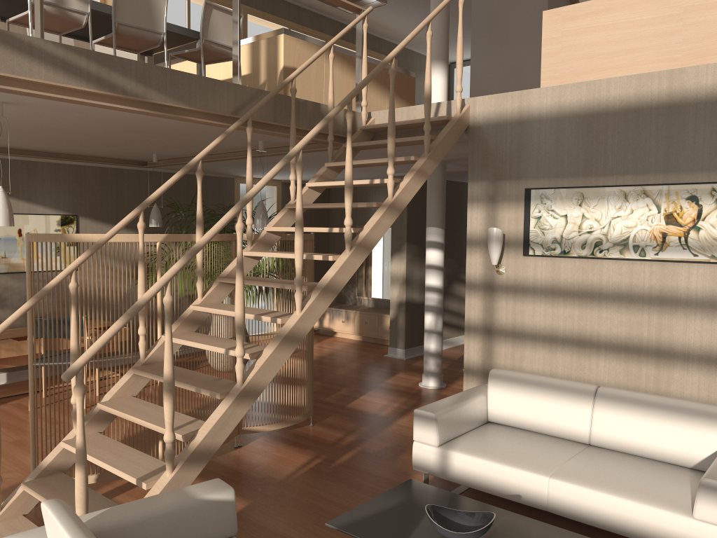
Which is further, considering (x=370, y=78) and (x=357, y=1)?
(x=357, y=1)

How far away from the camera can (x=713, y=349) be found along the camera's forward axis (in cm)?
377

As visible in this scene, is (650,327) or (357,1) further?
(357,1)

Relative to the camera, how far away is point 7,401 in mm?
5955

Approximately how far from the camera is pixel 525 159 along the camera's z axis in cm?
449

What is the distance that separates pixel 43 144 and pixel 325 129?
119 inches

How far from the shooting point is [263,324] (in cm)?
932

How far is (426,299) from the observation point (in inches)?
261

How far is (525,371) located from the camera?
457 centimetres

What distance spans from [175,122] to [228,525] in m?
3.14

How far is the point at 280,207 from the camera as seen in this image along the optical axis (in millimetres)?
9435

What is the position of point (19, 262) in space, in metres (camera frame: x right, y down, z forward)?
(-3.60, -0.07, 6.61)

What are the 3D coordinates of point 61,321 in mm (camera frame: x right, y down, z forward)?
(-1779, 313, 3726)

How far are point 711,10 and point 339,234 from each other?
270 inches

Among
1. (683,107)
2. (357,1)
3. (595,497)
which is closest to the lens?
(595,497)

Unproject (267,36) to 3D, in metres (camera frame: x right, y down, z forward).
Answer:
(-0.90, -2.32, 6.19)

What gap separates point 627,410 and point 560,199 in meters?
1.49

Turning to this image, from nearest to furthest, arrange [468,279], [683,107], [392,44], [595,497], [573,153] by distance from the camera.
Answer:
[595,497] → [683,107] → [573,153] → [468,279] → [392,44]

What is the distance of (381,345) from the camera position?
8965 millimetres

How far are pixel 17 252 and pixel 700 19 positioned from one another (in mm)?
6514

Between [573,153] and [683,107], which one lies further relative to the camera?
[573,153]

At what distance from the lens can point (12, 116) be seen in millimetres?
4539

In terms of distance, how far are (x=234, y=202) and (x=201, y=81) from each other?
4662 mm
